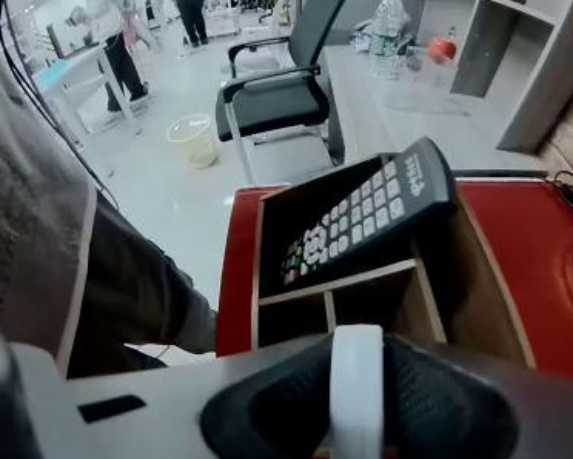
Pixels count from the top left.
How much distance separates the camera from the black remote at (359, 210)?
6 inches.
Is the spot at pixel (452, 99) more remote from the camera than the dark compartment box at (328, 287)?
Yes.
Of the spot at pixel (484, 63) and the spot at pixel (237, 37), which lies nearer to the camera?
The spot at pixel (484, 63).
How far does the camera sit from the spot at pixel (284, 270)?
8 inches.
